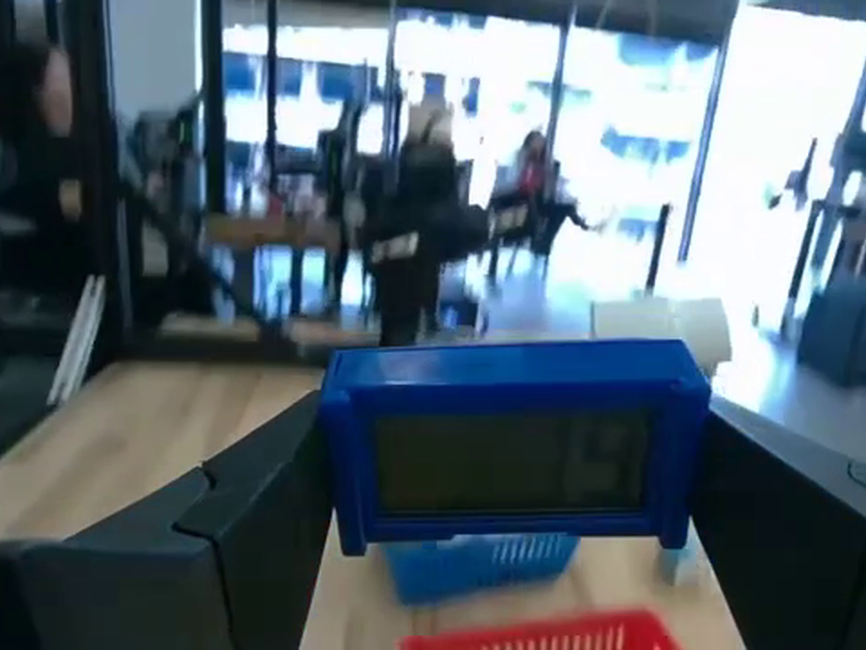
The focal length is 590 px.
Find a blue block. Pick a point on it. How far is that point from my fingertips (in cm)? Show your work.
Where the fingertips would meet: at (519, 419), depth ≈ 10.9 cm
Blue block: at (509, 443), depth ≈ 9.5 cm
Forward = object depth - fingertip depth = 9.5 - 10.9 = -1.4 cm
Right of the fingertips ≈ -0.3 cm
Down from the fingertips ≈ 0.1 cm
Straight-line distance = sqrt(forward^2 + right^2 + down^2) = sqrt((-1.4)^2 + (-0.3)^2 + 0.1^2) = 1.4 cm
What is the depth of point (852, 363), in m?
3.134
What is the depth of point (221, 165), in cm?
203.5
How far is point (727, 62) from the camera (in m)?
3.970
